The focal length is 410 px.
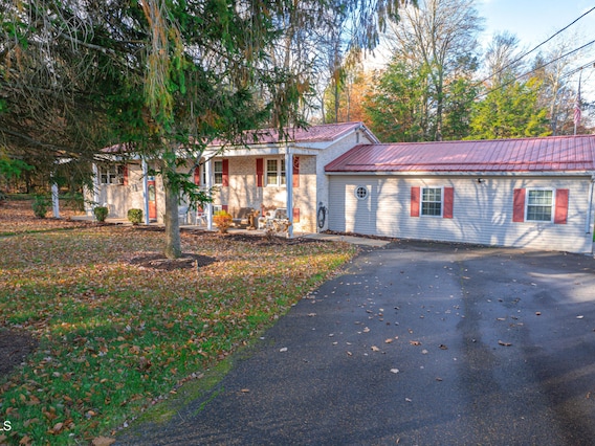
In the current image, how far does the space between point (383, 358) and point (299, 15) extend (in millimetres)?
4834

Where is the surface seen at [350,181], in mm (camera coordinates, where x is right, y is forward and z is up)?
(2129, 16480, 1673)

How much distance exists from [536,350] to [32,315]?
6.93 meters

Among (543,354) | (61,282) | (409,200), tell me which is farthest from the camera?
(409,200)

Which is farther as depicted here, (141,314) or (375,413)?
(141,314)

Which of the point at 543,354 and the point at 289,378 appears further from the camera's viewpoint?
the point at 543,354

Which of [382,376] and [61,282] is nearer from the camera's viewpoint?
[382,376]

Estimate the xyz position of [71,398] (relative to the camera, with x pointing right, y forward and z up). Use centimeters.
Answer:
(-209, 367, -162)

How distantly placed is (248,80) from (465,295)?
5730mm

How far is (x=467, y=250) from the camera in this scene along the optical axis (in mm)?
13416

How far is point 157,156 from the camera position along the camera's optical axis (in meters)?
5.52

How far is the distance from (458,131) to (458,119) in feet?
2.49

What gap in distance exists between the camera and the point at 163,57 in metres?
3.65

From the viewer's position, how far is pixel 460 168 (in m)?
14.4

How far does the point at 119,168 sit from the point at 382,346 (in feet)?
16.9

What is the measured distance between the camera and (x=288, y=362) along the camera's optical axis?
483cm

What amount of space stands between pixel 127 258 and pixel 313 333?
6637 mm

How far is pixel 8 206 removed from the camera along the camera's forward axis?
24971 millimetres

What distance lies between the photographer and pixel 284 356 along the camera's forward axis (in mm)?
5009

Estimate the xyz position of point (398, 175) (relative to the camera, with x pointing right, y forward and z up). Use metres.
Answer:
(3.83, 15.56, 1.81)

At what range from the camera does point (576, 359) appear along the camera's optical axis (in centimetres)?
507

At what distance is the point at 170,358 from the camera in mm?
4683

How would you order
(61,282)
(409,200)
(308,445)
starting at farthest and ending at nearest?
(409,200) → (61,282) → (308,445)
